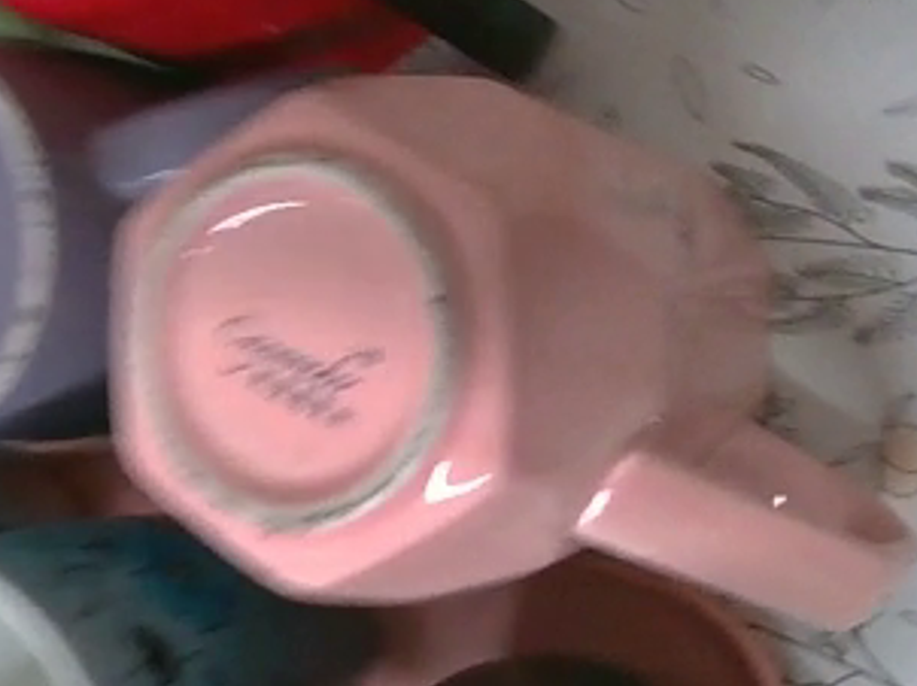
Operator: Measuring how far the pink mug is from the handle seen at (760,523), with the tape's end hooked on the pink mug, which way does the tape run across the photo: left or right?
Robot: Right
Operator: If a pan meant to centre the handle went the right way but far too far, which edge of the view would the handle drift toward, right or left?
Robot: Left
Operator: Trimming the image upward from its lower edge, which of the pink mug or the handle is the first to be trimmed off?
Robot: The handle
